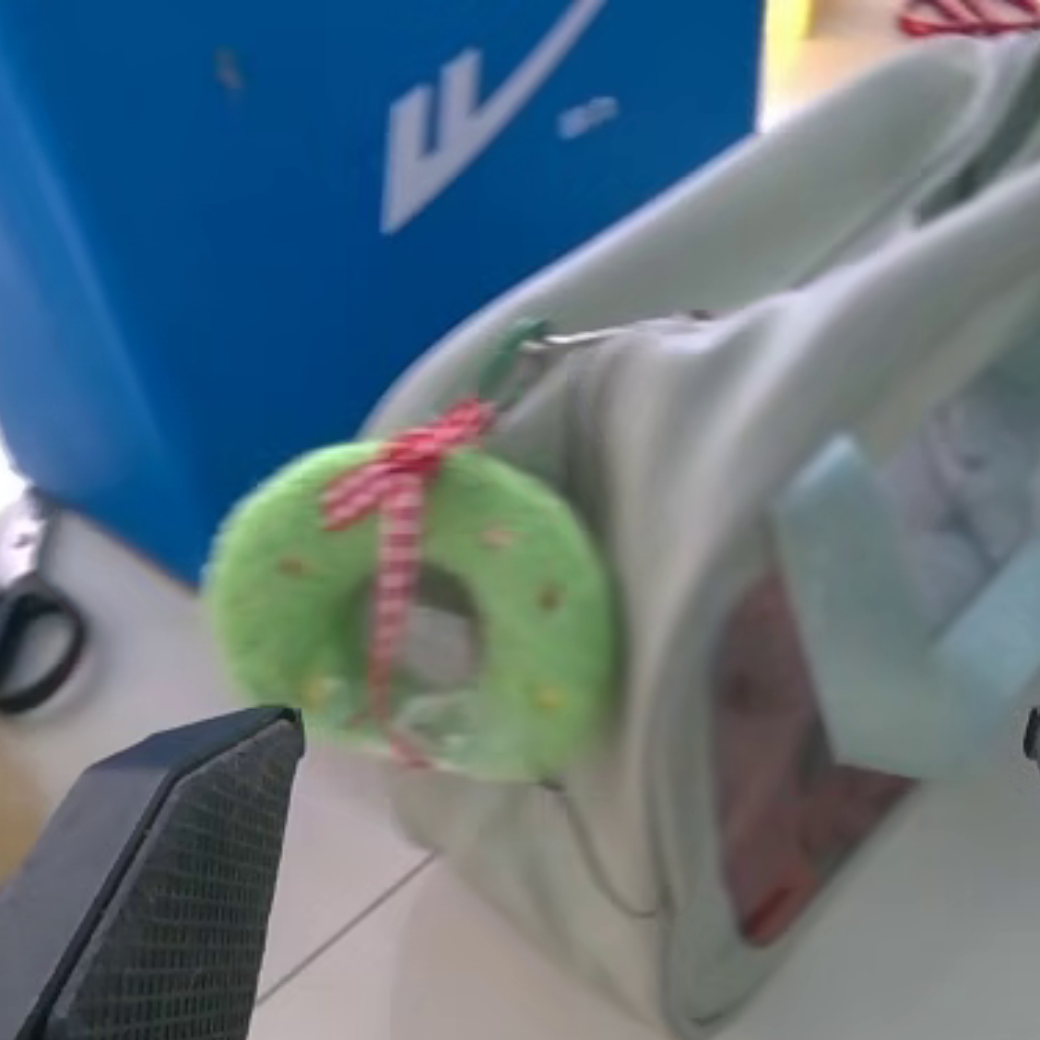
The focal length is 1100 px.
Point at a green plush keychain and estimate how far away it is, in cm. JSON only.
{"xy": [341, 532], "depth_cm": 18.0}
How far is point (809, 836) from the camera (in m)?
0.252
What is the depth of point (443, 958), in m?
0.280
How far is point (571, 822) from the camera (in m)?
0.211
